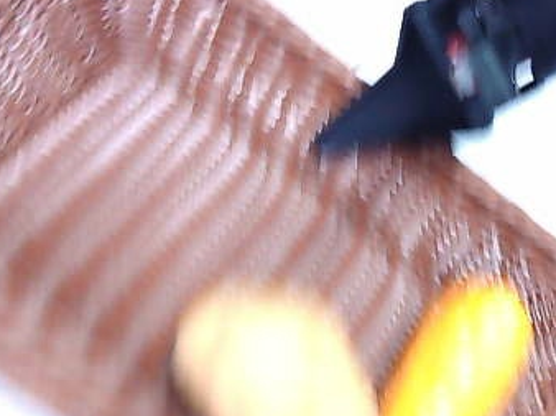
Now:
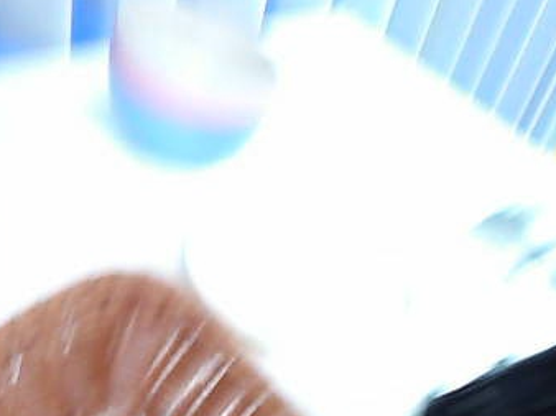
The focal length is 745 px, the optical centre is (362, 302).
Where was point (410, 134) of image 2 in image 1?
out of view
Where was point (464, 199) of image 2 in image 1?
out of view
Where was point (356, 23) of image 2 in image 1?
out of view
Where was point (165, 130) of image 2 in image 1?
out of view
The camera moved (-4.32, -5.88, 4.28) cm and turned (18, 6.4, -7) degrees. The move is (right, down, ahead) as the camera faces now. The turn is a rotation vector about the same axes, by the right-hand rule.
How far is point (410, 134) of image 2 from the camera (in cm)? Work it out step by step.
Match in image 1: out of view, so can't triangulate
Estimated depth ~ 85.0 cm
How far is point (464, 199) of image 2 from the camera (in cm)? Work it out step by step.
Match in image 1: out of view, so can't triangulate
Estimated depth ~ 78.7 cm
